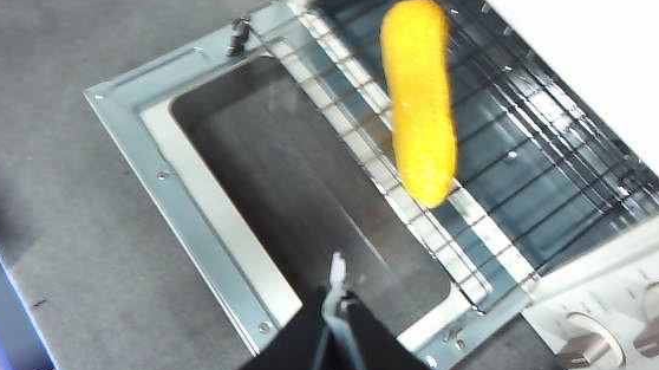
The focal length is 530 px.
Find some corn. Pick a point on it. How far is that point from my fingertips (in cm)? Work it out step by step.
Where the fingertips would meet: at (334, 298), depth ≈ 13.4 cm
Corn: at (419, 96), depth ≈ 30.6 cm
Forward = object depth - fingertip depth = 30.6 - 13.4 = 17.2 cm
Right of the fingertips ≈ 4.9 cm
Down from the fingertips ≈ -8.3 cm
Total distance = √(forward² + right² + down²) = √(17.2² + 4.9² + (-8.3)²) = 19.7 cm
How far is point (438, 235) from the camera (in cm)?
35.8
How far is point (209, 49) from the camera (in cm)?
38.6
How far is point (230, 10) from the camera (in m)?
0.451
